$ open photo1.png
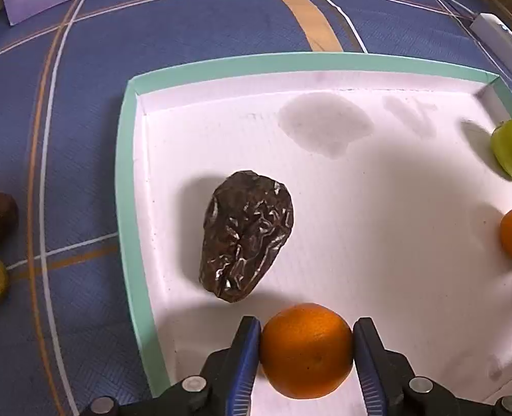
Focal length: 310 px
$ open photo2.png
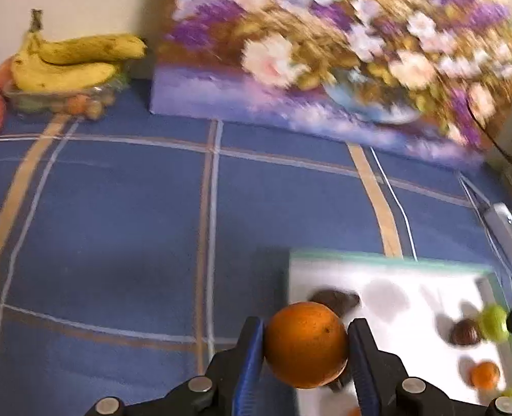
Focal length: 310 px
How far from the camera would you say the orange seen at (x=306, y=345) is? The camera is separated from the orange seen at (x=306, y=345) by 0.105 m.
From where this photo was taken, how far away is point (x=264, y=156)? From the lens, point (x=264, y=156) is about 0.393 m away.
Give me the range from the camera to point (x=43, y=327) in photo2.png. The distance between the lens and point (x=43, y=327) in photo2.png is 0.206 m.
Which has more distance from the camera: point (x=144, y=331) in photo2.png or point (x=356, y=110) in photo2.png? For point (x=356, y=110) in photo2.png versus point (x=144, y=331) in photo2.png, the deeper object is point (x=356, y=110) in photo2.png.
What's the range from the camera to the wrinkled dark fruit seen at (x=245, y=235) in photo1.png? Measured from the camera, the wrinkled dark fruit seen at (x=245, y=235) in photo1.png is 0.124 m away.
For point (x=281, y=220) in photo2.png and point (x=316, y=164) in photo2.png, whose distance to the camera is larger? Between point (x=281, y=220) in photo2.png and point (x=316, y=164) in photo2.png, the greater distance from the camera belongs to point (x=316, y=164) in photo2.png.
